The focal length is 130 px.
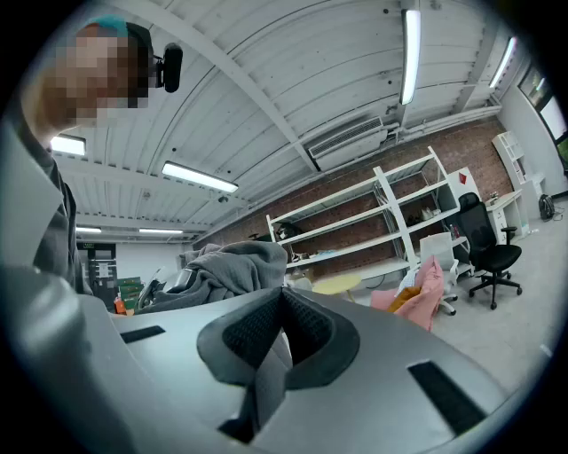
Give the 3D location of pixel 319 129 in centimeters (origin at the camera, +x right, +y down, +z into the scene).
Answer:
(48.9, -130.5, 161.1)

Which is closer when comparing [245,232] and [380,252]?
[380,252]

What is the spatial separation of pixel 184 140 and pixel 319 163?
2.135 m

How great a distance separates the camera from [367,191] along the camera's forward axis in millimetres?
2191

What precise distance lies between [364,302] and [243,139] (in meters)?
3.106

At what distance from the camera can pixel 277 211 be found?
315.3 centimetres

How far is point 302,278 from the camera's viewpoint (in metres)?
2.009

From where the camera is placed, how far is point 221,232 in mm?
4126

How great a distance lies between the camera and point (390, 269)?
4.825 feet

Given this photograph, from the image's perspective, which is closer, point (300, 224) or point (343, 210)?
point (343, 210)

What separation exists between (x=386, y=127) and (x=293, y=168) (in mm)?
1968

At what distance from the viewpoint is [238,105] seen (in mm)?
1183

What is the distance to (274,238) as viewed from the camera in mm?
2398

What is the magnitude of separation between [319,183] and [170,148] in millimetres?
2655

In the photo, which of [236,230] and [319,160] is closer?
[319,160]

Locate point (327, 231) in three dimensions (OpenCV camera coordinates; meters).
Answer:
(0.856, 0.167, 2.579)

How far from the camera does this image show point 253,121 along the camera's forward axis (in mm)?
1463
